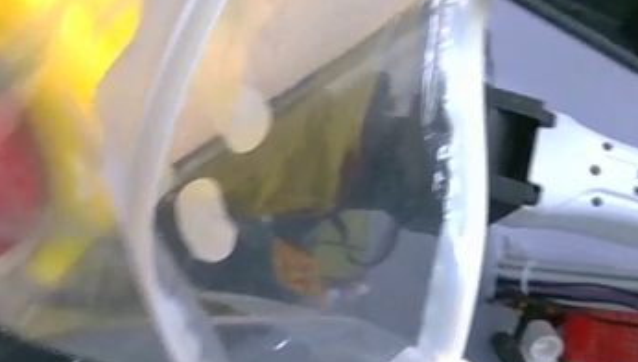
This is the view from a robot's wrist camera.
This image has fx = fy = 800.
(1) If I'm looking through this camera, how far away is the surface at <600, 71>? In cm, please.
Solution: 75.6
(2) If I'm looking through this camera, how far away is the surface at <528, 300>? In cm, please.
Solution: 86.3
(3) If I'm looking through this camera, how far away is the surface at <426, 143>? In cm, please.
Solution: 19.7
